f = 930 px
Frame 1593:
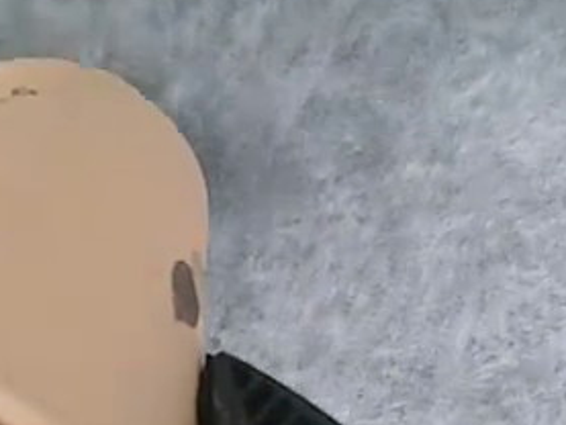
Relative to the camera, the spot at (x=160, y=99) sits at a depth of seventeen centimetres.
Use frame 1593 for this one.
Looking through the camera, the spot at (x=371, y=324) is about nineteen centimetres away.
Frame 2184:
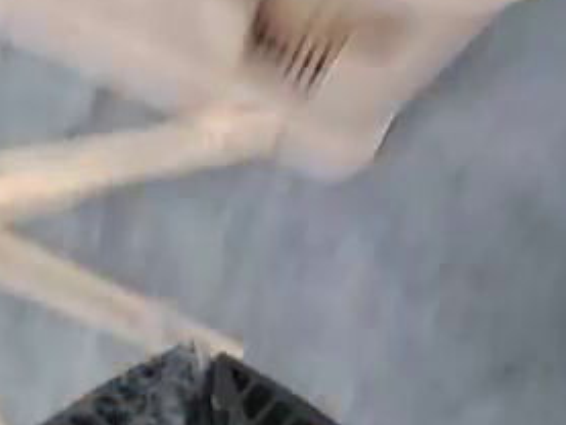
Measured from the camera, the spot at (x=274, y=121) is thirty-two centimetres away.
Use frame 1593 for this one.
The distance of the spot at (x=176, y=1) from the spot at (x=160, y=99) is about two centimetres.
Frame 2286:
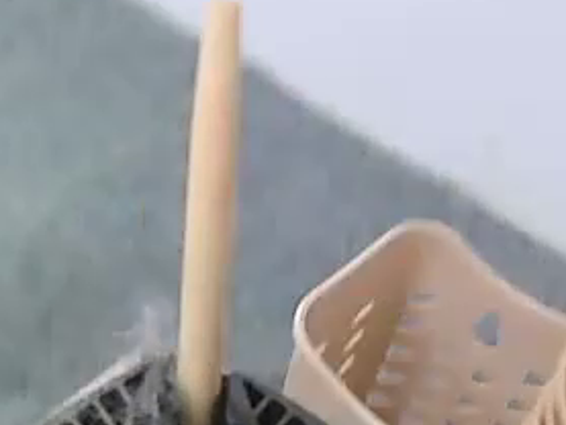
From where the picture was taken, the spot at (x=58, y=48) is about sixty-seven centimetres away.
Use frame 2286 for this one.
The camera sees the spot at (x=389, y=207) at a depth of fifty-eight centimetres.
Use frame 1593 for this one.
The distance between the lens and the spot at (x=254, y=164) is seventeen centimetres.
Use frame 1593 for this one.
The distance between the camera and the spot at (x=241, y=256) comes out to eighteen centimetres.
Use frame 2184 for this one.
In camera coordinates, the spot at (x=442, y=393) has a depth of thirty-one centimetres.
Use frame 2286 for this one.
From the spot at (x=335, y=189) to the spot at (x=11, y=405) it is twenty-four centimetres.
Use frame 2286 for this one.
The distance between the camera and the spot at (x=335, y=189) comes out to fifty-nine centimetres.
